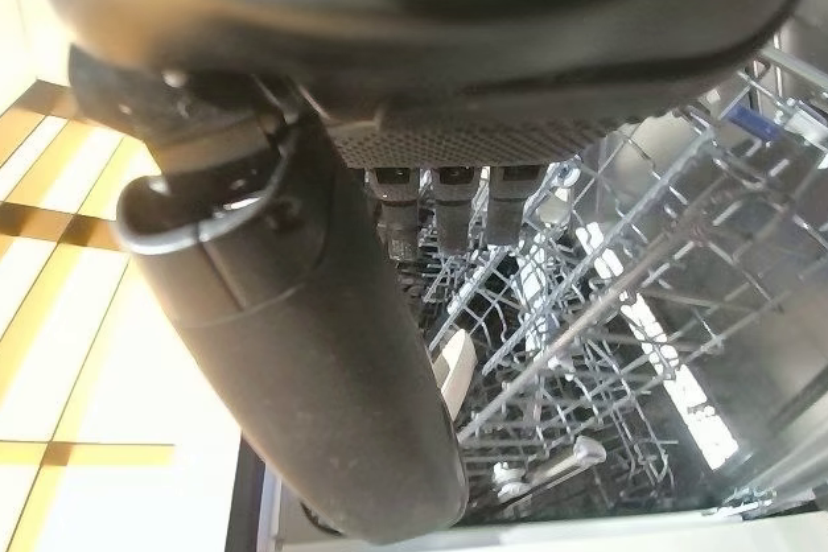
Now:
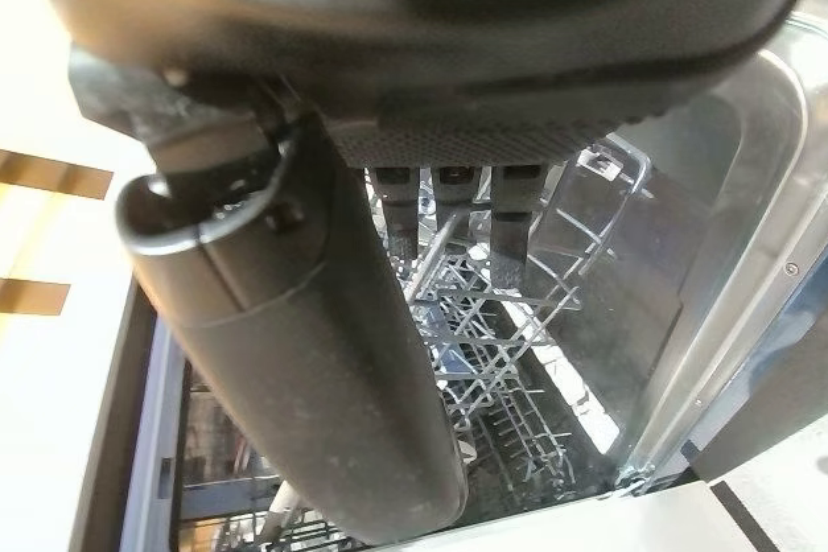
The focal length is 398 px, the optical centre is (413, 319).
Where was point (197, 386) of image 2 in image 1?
hidden
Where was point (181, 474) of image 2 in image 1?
hidden
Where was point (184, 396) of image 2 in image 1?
hidden
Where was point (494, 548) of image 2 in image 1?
[595, 549]
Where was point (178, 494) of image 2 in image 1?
hidden
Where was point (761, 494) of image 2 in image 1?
out of view
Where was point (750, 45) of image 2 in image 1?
on the gripper
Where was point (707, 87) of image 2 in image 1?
on the gripper
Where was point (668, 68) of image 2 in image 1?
on the gripper
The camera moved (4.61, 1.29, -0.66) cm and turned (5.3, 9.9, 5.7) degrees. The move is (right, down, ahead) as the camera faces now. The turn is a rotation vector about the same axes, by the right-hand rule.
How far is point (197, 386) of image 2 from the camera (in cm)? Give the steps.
Match in image 1: hidden, so can't triangulate
Estimated depth ≈ 36.7 cm
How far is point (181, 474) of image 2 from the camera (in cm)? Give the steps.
Match in image 1: hidden, so can't triangulate
Estimated depth ≈ 30.4 cm
